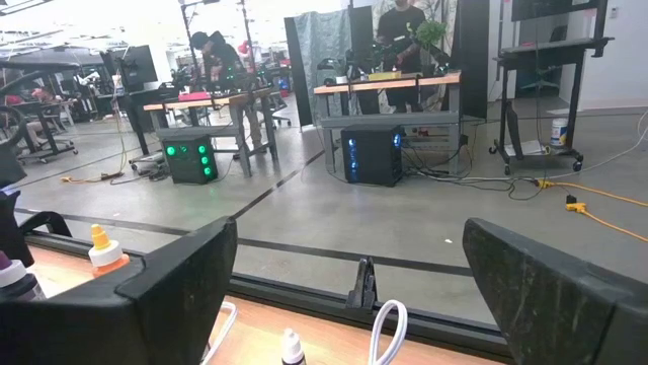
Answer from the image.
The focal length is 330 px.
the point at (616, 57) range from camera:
3.95 m
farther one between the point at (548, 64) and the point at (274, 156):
The point at (274, 156)
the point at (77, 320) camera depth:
0.05 m
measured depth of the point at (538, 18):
2.87 m
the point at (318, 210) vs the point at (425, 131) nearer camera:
The point at (318, 210)
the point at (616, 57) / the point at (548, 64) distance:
2.32 m
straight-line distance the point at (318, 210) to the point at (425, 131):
1.48 m
